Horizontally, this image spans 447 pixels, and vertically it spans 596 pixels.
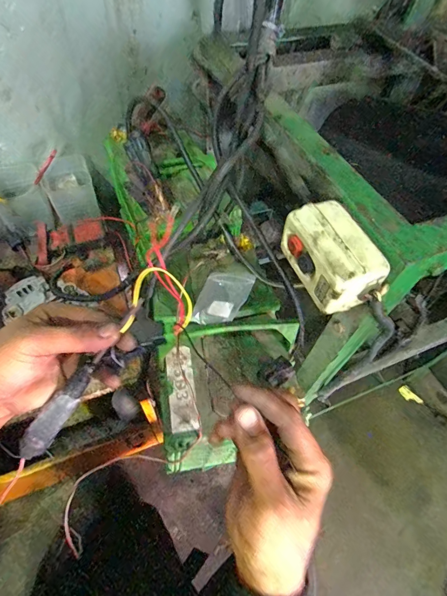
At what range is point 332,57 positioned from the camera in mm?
555

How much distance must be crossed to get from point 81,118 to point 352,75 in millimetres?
502

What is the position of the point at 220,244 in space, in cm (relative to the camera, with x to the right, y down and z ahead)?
(-0.5, -8.2, 50.2)

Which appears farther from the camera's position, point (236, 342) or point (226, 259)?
point (226, 259)

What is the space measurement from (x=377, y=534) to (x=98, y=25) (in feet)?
4.019

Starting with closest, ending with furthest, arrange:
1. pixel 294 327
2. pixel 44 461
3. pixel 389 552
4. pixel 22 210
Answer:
pixel 294 327
pixel 22 210
pixel 44 461
pixel 389 552

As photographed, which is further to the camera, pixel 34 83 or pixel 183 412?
pixel 34 83

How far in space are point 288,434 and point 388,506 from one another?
0.846m

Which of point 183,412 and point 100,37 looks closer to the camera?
point 183,412

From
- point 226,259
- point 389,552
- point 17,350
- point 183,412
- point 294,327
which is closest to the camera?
point 17,350

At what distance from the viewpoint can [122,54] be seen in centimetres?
58.6

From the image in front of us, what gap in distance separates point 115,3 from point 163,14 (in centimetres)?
8.0

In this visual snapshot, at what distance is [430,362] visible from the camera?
3.120ft

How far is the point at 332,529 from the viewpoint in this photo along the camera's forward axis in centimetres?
81.0

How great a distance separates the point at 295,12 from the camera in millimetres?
651

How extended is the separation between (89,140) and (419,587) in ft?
4.070

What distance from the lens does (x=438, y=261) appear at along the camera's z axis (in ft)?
0.992

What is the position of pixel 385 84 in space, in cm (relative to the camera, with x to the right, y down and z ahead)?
(27.9, -36.9, 56.7)

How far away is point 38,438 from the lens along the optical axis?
0.296m

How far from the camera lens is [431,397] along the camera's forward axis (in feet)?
3.382

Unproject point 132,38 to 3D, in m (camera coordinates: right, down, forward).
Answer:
(-0.160, -0.452, 0.573)

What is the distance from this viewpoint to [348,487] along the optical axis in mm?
857
